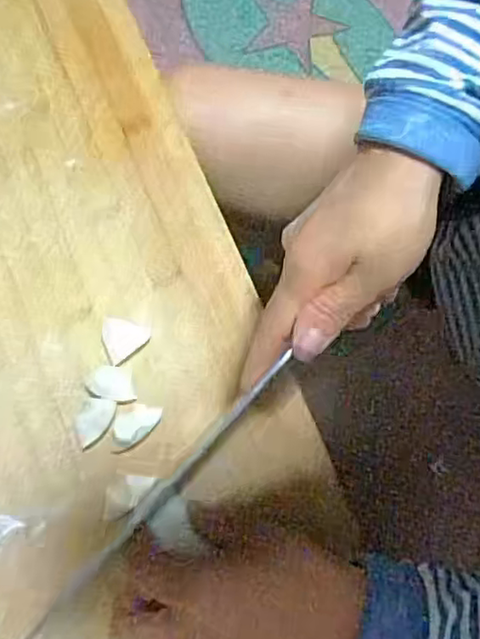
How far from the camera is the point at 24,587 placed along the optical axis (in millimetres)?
408

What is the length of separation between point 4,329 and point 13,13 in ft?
0.800

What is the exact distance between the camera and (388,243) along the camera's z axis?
0.311 m

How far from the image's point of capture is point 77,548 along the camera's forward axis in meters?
0.405

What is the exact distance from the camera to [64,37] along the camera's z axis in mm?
477

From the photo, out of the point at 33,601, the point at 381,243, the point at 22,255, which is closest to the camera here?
the point at 381,243

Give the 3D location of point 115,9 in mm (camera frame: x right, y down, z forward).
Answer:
(-96, -238, 479)

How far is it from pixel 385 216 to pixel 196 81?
0.268 meters

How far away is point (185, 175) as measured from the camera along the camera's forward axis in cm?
45.3

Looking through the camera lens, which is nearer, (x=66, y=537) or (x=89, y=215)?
(x=66, y=537)

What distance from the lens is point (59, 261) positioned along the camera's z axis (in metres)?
0.450

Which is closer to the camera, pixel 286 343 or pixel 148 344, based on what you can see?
pixel 286 343

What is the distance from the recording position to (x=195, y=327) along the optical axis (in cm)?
43.5

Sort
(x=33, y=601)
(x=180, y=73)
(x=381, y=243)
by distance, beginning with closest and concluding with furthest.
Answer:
(x=381, y=243) → (x=33, y=601) → (x=180, y=73)

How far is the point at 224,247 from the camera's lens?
0.446 meters

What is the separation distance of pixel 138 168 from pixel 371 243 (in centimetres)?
21.4

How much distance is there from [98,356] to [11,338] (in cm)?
6.1

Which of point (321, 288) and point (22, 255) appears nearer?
point (321, 288)

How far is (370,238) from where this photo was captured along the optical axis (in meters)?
0.312

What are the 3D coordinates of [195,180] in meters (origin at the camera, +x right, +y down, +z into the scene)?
(-0.031, -0.099, 0.451)

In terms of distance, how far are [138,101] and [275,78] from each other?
128 millimetres

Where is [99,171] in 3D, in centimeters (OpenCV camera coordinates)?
(-10.1, -10.7, 46.1)

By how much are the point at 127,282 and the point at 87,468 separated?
0.123 metres
